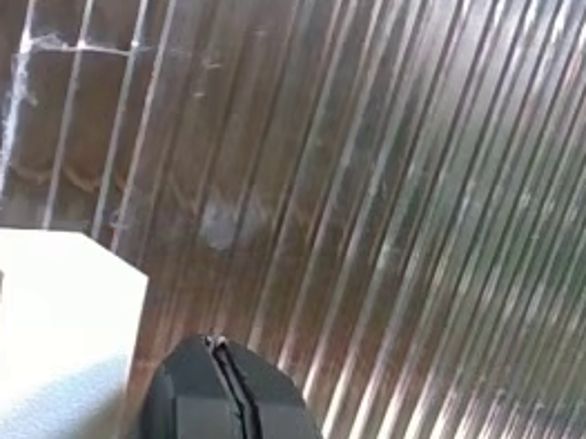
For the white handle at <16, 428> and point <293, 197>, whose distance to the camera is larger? point <293, 197>
